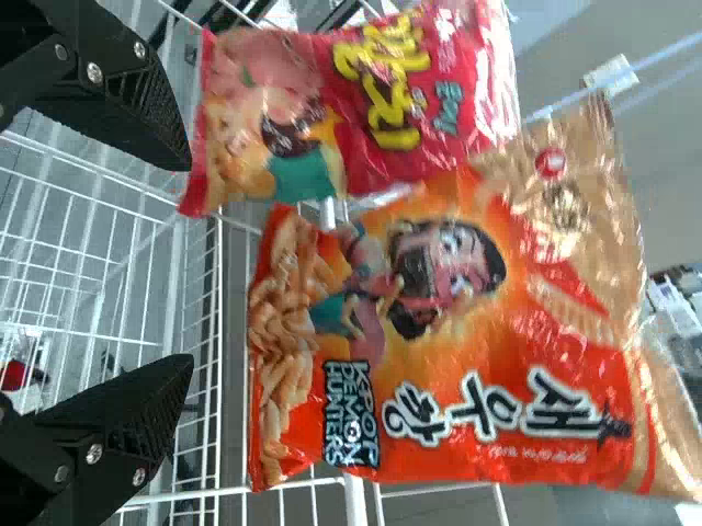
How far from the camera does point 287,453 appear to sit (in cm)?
22.5

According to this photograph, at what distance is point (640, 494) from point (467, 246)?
118 mm

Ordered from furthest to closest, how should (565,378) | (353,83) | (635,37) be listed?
(635,37)
(353,83)
(565,378)

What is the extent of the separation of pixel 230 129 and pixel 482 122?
0.147 meters

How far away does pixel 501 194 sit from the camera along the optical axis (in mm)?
194

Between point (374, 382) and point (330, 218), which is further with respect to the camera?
point (330, 218)

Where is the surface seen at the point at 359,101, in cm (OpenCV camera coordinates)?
(0.2, -9.3, 25.1)

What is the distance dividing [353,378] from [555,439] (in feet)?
0.300

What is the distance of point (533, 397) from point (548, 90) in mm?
1547

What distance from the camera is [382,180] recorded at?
26.4 centimetres

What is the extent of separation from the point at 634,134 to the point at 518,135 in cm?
126.6

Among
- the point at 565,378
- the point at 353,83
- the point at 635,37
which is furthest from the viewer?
the point at 635,37

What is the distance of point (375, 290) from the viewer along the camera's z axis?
0.642 feet

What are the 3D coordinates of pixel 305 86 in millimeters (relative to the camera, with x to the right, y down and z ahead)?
(-31, -109, 268)

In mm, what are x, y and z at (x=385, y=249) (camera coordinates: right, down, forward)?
(14, -5, 210)

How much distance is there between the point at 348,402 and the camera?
0.706 ft

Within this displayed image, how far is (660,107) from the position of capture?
46.21 inches

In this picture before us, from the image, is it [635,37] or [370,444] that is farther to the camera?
[635,37]

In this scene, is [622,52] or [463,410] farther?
[622,52]

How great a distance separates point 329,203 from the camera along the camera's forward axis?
11.91 inches

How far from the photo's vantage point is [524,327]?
172 millimetres

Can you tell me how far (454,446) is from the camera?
185mm

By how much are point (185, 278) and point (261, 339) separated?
31.7 cm
